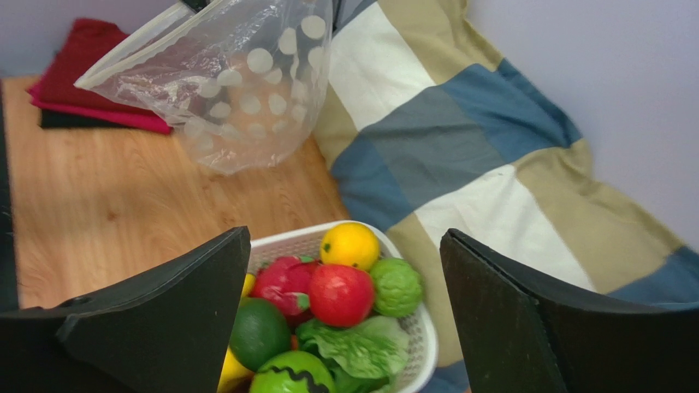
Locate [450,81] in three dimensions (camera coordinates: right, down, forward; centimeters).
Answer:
(15.1, -16.5, 50.5)

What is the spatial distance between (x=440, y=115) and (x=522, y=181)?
13.9cm

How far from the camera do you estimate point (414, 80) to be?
522 millimetres

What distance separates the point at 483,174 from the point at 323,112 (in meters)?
0.293

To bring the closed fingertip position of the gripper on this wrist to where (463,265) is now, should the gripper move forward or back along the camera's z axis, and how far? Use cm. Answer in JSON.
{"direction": "back", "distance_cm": 2.7}

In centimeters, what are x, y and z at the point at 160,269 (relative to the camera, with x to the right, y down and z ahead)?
(-5.2, 2.1, 9.9)

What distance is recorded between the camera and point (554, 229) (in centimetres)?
42.4

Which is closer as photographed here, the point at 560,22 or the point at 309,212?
the point at 560,22

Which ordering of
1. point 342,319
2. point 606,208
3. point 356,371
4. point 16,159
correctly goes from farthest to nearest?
1. point 16,159
2. point 606,208
3. point 342,319
4. point 356,371

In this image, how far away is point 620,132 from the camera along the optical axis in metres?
0.431

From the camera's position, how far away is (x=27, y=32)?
0.643 metres

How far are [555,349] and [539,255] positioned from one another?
1.316 ft

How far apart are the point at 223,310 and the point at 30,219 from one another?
562mm

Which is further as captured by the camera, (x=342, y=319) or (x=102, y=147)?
(x=102, y=147)

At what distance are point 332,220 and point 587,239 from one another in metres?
0.369

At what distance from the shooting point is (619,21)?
0.399 metres

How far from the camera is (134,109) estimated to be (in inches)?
24.04

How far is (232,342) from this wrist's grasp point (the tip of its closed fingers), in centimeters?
28.4

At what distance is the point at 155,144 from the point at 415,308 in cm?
51.5

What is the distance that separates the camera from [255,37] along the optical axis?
36.2cm

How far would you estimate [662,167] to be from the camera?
0.407 meters

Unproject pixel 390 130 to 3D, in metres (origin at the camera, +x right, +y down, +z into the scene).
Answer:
(0.068, -0.097, 0.523)

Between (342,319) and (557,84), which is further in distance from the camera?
(557,84)

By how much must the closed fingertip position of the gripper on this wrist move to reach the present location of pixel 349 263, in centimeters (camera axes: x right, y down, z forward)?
(0.6, 7.0, 30.4)

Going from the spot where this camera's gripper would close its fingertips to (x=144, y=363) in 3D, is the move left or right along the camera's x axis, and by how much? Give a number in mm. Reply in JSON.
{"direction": "left", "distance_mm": 42}

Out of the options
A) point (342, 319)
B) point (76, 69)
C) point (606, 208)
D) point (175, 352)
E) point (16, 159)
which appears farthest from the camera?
point (76, 69)

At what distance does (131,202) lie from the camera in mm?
551
